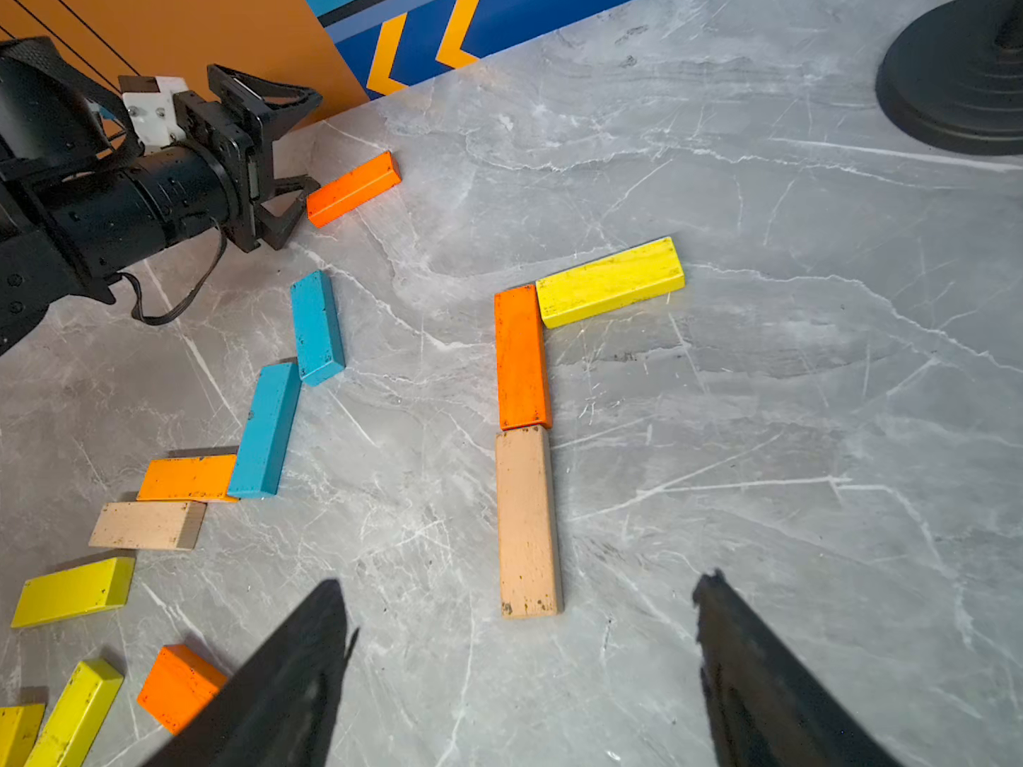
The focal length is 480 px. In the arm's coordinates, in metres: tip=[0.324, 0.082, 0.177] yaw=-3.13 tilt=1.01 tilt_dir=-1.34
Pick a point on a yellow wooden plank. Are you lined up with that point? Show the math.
Yellow wooden plank: at (600, 286)
Where the gripper would land if lowered straight down: (638, 615)
Offset right in the picture ≈ -0.003 m
Offset up in the picture ≈ 0.169 m
Picture right, in the arm's axes = (cos(yaw), sin(yaw)) = (cos(-3.13), sin(-3.13)) = (-1.000, -0.012)
Picture up, in the arm's axes = (-sin(yaw), cos(yaw)) = (0.012, -1.000)
Move = offset right × picture right + offset up × picture up = -0.003 × (-1.000, -0.012) + 0.169 × (0.012, -1.000) = (0.005, -0.169) m
Goal = tip + move = (0.324, 0.082) + (0.005, -0.169) = (0.329, -0.087) m
Length of the move = √(0.005² + (-0.169)²) = 0.169 m
Lined up (within 0.02 m)? 0.169 ≥ 0.02, so no
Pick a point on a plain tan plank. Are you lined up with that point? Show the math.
Plain tan plank: at (529, 551)
Where the gripper would land if lowered straight down: (638, 615)
Offset right in the picture ≈ -0.051 m
Offset up in the picture ≈ 0.027 m
Picture right, in the arm's axes = (cos(yaw), sin(yaw)) = (cos(-3.13), sin(-3.13)) = (-1.000, -0.012)
Picture up, in the arm's axes = (-sin(yaw), cos(yaw)) = (0.012, -1.000)
Move = offset right × picture right + offset up × picture up = -0.051 × (-1.000, -0.012) + 0.027 × (0.012, -1.000) = (0.051, -0.026) m
Goal = tip + move = (0.324, 0.082) + (0.051, -0.026) = (0.375, 0.056) m
Length of the move = √(0.051² + (-0.026)²) = 0.057 m
Lined up (within 0.02 m)? 0.057 ≥ 0.02, so no
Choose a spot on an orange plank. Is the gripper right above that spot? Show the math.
Orange plank: at (185, 681)
Where the gripper would land if lowered straight down: (638, 615)
Offset right in the picture ≈ -0.263 m
Offset up in the picture ≈ -0.034 m
Picture right, in the arm's axes = (cos(yaw), sin(yaw)) = (cos(-3.13), sin(-3.13)) = (-1.000, -0.012)
Picture up, in the arm's axes = (-sin(yaw), cos(yaw)) = (0.012, -1.000)
Move = offset right × picture right + offset up × picture up = -0.263 × (-1.000, -0.012) + (-0.034) × (0.012, -1.000) = (0.263, 0.037) m
Goal = tip + move = (0.324, 0.082) + (0.263, 0.037) = (0.587, 0.119) m
Length of the move = √(0.263² + 0.037²) = 0.266 m
Lined up (within 0.02 m)? 0.266 ≥ 0.02, so no
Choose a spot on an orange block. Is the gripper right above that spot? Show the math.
Orange block: at (374, 177)
Where the gripper would land if lowered straight down: (638, 615)
Offset right in the picture ≈ -0.195 m
Offset up in the picture ≈ 0.319 m
Picture right, in the arm's axes = (cos(yaw), sin(yaw)) = (cos(-3.13), sin(-3.13)) = (-1.000, -0.012)
Picture up, in the arm's axes = (-sin(yaw), cos(yaw)) = (0.012, -1.000)
Move = offset right × picture right + offset up × picture up = -0.195 × (-1.000, -0.012) + 0.319 × (0.012, -1.000) = (0.199, -0.317) m
Goal = tip + move = (0.324, 0.082) + (0.199, -0.317) = (0.523, -0.235) m
Length of the move = √(0.199² + (-0.317)²) = 0.374 m
Lined up (within 0.02 m)? 0.374 ≥ 0.02, so no
